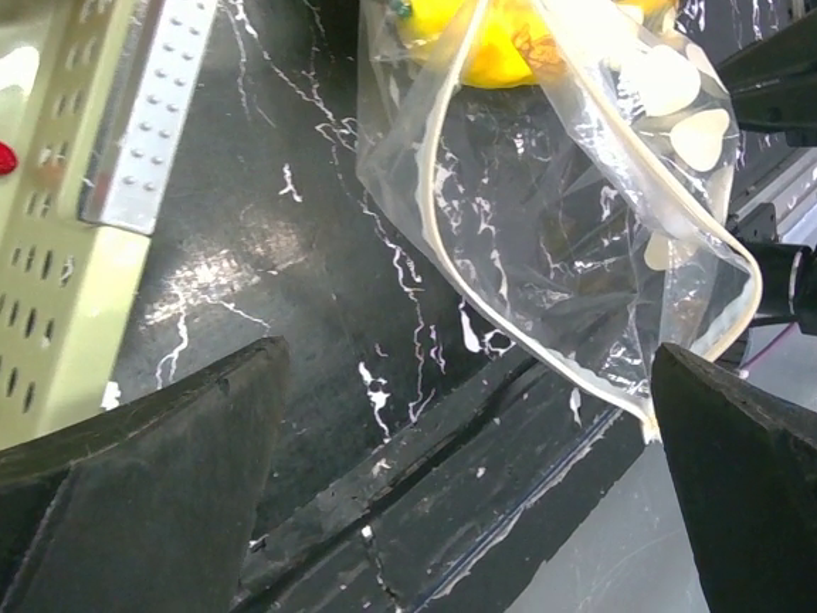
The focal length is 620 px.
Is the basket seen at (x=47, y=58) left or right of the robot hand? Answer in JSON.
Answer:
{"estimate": "left"}
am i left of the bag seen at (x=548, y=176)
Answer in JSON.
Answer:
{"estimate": true}
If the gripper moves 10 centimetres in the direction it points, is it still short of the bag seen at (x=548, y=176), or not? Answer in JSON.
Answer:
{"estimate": true}
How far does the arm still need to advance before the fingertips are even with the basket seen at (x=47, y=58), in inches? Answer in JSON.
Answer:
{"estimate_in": 3.5}
